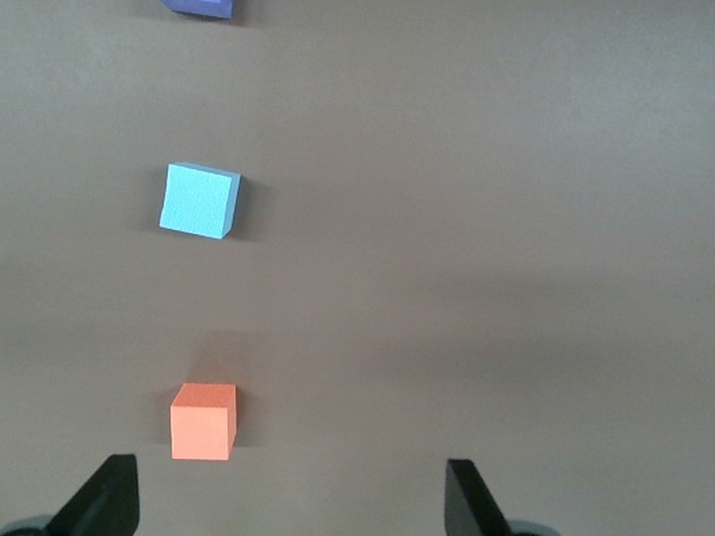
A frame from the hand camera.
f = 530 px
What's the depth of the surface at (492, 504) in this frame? about 4.8 in
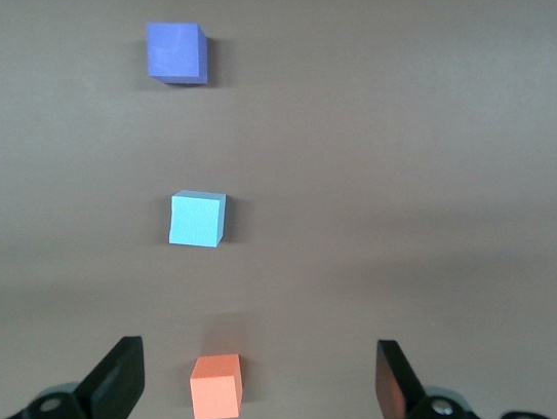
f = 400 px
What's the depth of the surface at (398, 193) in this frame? about 21.9 in
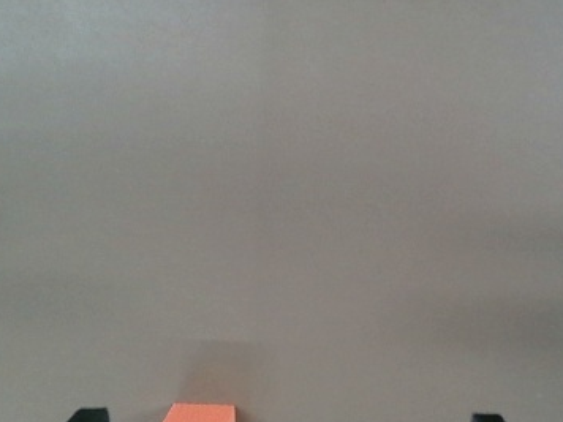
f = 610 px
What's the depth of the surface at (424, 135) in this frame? about 21.0 in
